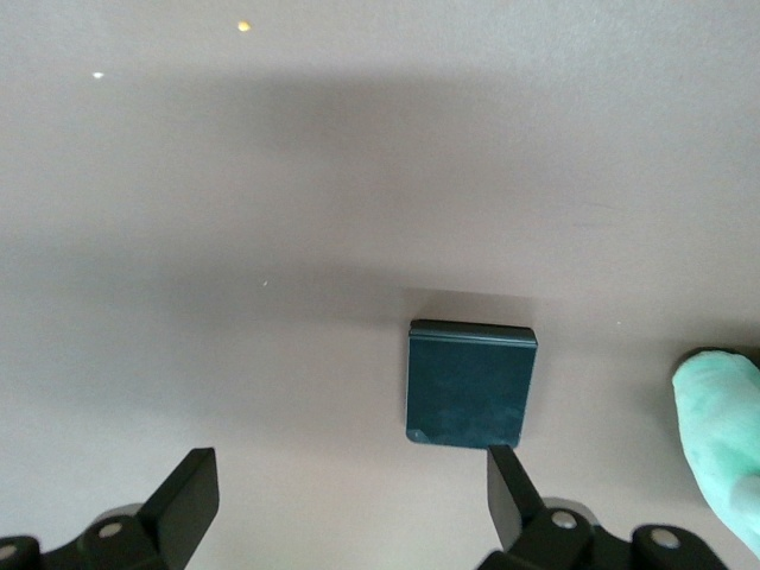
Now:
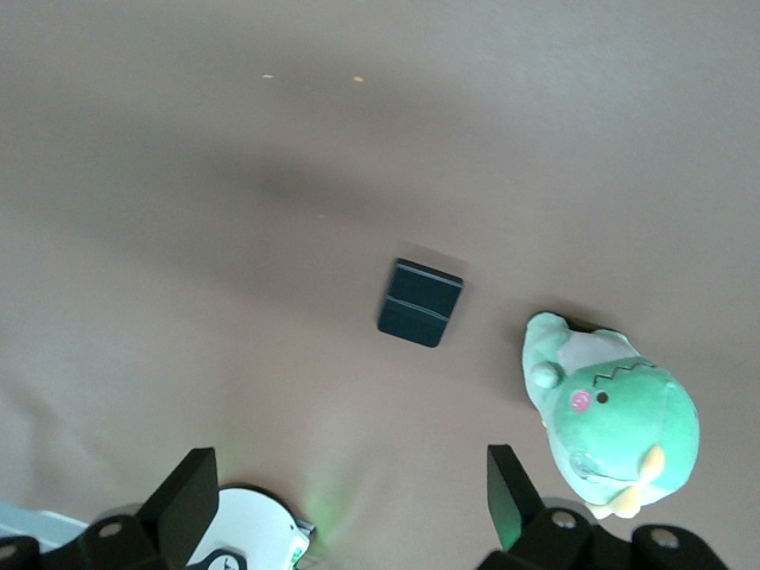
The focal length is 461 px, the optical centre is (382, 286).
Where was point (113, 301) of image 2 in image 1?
[38, 468]
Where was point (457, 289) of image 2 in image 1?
[527, 349]
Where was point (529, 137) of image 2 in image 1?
[595, 31]
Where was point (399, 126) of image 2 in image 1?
[342, 92]
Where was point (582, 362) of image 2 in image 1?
out of view
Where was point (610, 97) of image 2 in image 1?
out of view
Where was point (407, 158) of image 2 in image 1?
[374, 146]
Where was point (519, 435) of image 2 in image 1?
hidden
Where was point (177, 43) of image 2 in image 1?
out of view
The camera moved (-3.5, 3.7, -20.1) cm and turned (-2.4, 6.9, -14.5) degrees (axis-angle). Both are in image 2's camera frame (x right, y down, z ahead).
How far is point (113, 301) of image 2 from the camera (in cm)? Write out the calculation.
Same point in image 1: (38, 468)
Lens distortion: small
Without the rotation = (38, 468) rotated by (2.4, -6.9, 14.5) degrees = (-89, 357)
Disparity in x = -89 - 113 = -202 px
Pixels from centre = -89 - 382 = -471 px
Depth = (focal length * move right - pixels from centre * move ahead) / disparity = (461 * (-3.5) - (-471) * (-20.1)) / (-202) = (-1613.5 - 9467.1) / (-202) = -11080.6 / (-202) = 54.9 cm
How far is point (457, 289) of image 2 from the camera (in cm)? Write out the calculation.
Same point in image 1: (527, 349)
Lens distortion: small
Without the rotation = (527, 349) rotated by (2.4, -6.9, 14.5) degrees = (451, 354)
Disparity in y = 354 - 289 = 65 px
Pixels from centre = 354 - 286 = 68 px
Depth = (focal length * move down - pixels from centre * move ahead) / disparity = (461 * 3.7 - 68 * (-20.1)) / 65 = (1705.7 - (-1366.8)) / 65 = 3072.5 / 65 = 47.3 cm
